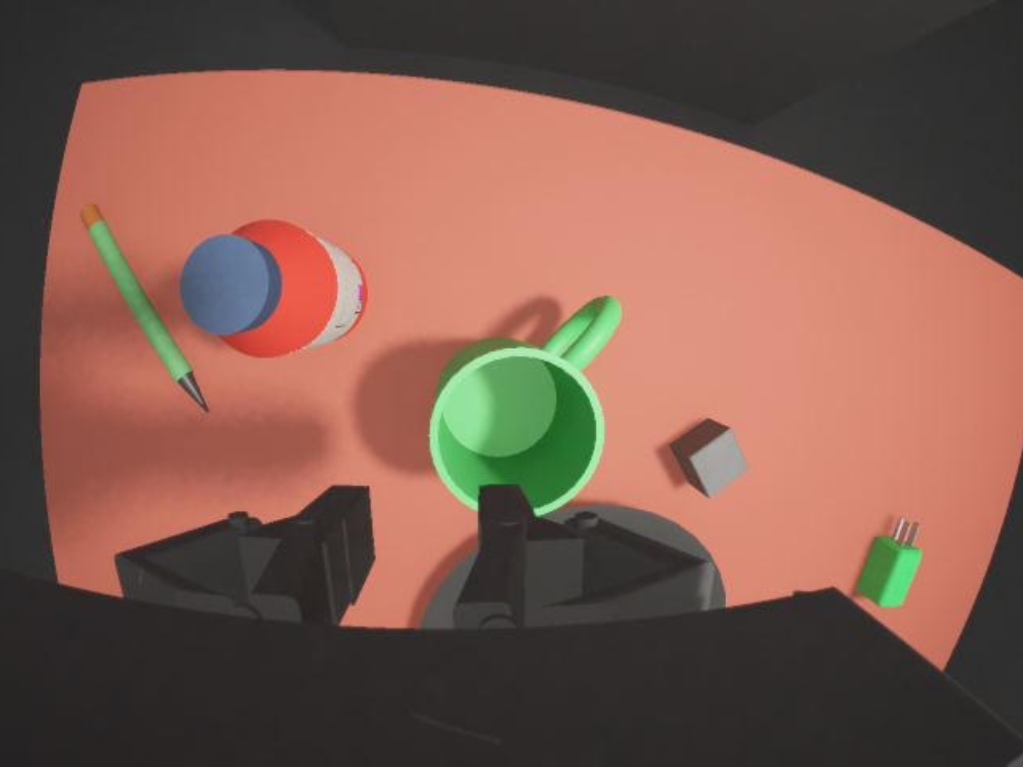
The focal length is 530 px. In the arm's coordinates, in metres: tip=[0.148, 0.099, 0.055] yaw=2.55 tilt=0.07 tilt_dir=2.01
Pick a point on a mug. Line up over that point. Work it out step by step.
Mug: pixel (523, 413)
Going straight down, the gripper lands at: (437, 416)
Gap right in the picture ≈ 0.044 m
Gap up in the picture ≈ 0.002 m
Picture right, in the arm's axes = (cos(yaw), sin(yaw)) = (cos(2.55), sin(2.55)) = (-0.830, 0.558)
Picture up, in the arm's axes = (-sin(yaw), cos(yaw)) = (-0.558, -0.830)
Move = gap right · picture right + gap up · picture up = 0.044 · (-0.830, 0.558) + 0.002 · (-0.558, -0.830) = (-0.038, 0.023) m
New position = tip + move = (0.148, 0.099) + (-0.038, 0.023) = (0.110, 0.122) m
Length of the move = √((-0.038)² + 0.023²) = 0.044 m
Lined up already (within 0.02 m)? 0.044 ≥ 0.02, so no
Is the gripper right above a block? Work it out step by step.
Block: pixel (708, 457)
Going straight down, the gripper lands at: (437, 416)
Gap right in the picture ≈ 0.138 m
Gap up in the picture ≈ -0.021 m
Picture right, in the arm's axes = (cos(yaw), sin(yaw)) = (cos(2.55), sin(2.55)) = (-0.830, 0.558)
Picture up, in the arm's axes = (-sin(yaw), cos(yaw)) = (-0.558, -0.830)
Move = gap right · picture right + gap up · picture up = 0.138 · (-0.830, 0.558) + (-0.021) · (-0.558, -0.830) = (-0.103, 0.094) m
New position = tip + move = (0.148, 0.099) + (-0.103, 0.094) = (0.045, 0.193) m
Length of the move = √((-0.103)² + 0.094²) = 0.139 m
Lined up (within 0.02 m)? 0.139 ≥ 0.02, so no
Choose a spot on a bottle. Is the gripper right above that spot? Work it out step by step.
Bottle: pixel (272, 290)
Going straight down, the gripper lands at: (437, 416)
Gap right in the picture ≈ -0.045 m
Gap up in the picture ≈ 0.063 m
Picture right, in the arm's axes = (cos(yaw), sin(yaw)) = (cos(2.55), sin(2.55)) = (-0.830, 0.558)
Picture up, in the arm's axes = (-sin(yaw), cos(yaw)) = (-0.558, -0.830)
Move = gap right · picture right + gap up · picture up = -0.045 · (-0.830, 0.558) + 0.063 · (-0.558, -0.830) = (0.002, -0.077) m
New position = tip + move = (0.148, 0.099) + (0.002, -0.077) = (0.150, 0.022) m
Length of the move = √(0.002² + (-0.077)²) = 0.077 m
Lined up (within 0.02 m)? 0.077 ≥ 0.02, so no
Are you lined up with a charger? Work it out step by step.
Charger: pixel (891, 566)
Going straight down, the gripper lands at: (437, 416)
Gap right in the picture ≈ 0.307 m
Gap up in the picture ≈ -0.116 m
Picture right, in the arm's axes = (cos(yaw), sin(yaw)) = (cos(2.55), sin(2.55)) = (-0.830, 0.558)
Picture up, in the arm's axes = (-sin(yaw), cos(yaw)) = (-0.558, -0.830)
Move = gap right · picture right + gap up · picture up = 0.307 · (-0.830, 0.558) + (-0.116) · (-0.558, -0.830) = (-0.190, 0.268) m
New position = tip + move = (0.148, 0.099) + (-0.190, 0.268) = (-0.042, 0.367) m
Length of the move = √((-0.190)² + 0.268²) = 0.329 m
Lined up (within 0.02 m)? 0.329 ≥ 0.02, so no
